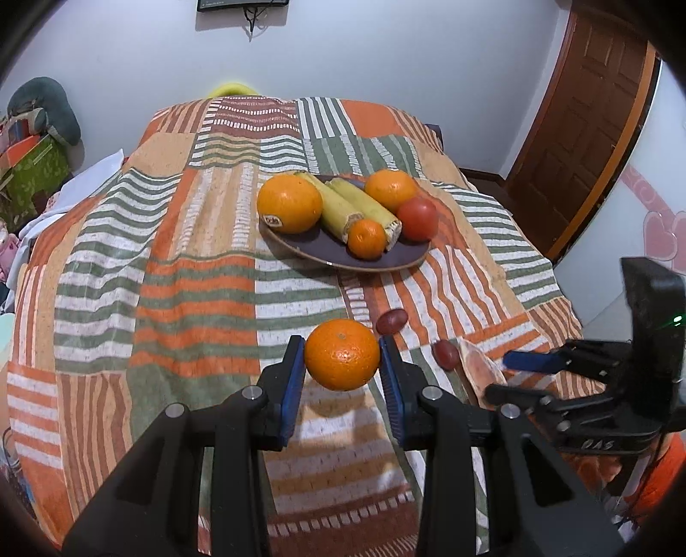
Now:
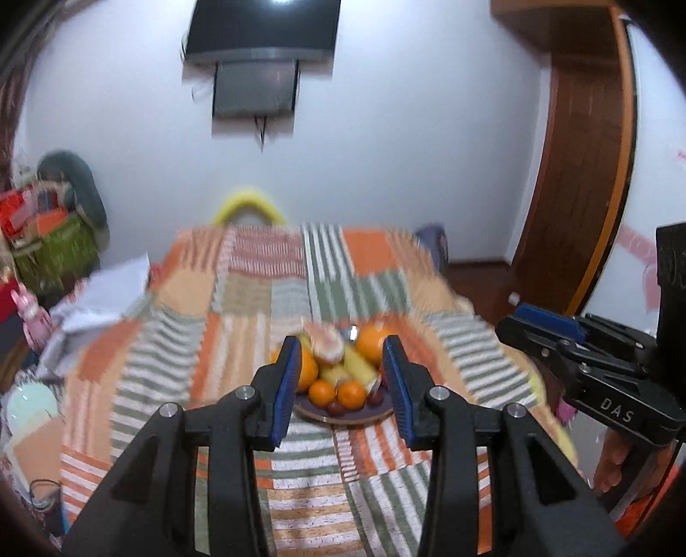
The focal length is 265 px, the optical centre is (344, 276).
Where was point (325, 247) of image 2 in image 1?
[322, 111]
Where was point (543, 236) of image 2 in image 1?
[541, 160]
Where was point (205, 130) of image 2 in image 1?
[189, 24]
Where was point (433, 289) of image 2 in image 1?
[442, 164]
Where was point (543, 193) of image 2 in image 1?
[545, 120]
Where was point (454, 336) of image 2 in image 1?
[472, 204]
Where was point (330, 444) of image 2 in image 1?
[339, 304]
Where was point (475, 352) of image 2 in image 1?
[494, 226]
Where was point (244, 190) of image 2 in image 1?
[231, 82]
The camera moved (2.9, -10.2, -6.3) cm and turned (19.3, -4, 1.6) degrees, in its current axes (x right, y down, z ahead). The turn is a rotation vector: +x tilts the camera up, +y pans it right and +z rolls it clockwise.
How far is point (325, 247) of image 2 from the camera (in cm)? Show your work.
Match in image 1: (322, 111)
Lens distortion: too large to triangulate
Depth ≈ 66.4 cm
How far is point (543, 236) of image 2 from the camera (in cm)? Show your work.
Match in image 1: (541, 160)
Lens distortion: too large to triangulate
Depth ≈ 163.7 cm
